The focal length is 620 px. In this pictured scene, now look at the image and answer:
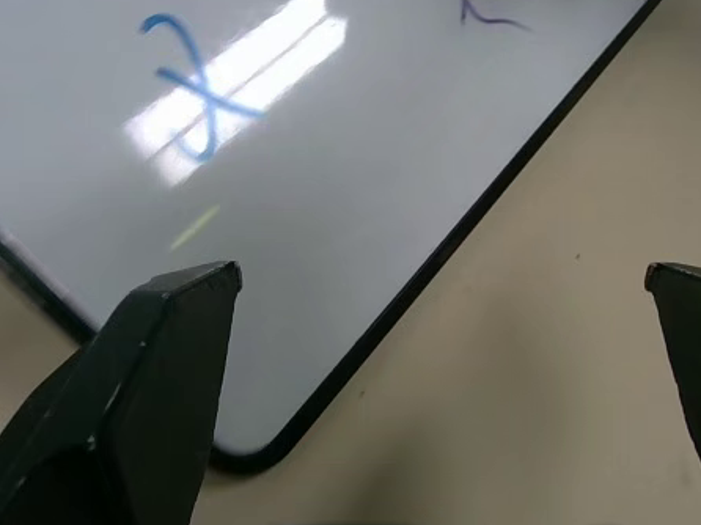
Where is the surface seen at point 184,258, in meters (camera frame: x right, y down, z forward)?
(-0.036, -0.001, 0.140)

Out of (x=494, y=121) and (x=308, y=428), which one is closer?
(x=308, y=428)

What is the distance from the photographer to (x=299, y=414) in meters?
0.146

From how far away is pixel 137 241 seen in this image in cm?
13.6

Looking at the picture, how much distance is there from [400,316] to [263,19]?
0.271 feet

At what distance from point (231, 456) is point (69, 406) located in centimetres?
8.1

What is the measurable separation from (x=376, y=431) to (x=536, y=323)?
50 mm

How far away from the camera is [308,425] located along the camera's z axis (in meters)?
0.147

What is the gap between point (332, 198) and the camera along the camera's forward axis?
6.16 inches

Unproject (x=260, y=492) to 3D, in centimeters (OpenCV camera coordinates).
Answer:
(-2.0, 5.0, 14.0)

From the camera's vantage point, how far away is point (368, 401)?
150mm

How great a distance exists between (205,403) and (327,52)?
4.12 inches

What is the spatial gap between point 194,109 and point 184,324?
0.260ft

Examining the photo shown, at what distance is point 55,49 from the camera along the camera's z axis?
133 millimetres

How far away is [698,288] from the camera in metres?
0.086

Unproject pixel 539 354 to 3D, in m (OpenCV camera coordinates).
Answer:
(0.048, 0.023, 0.154)

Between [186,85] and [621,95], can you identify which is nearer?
[186,85]

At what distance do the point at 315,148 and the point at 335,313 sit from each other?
4.2 cm

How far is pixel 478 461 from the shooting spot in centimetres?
14.0

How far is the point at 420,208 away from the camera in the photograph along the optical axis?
167mm
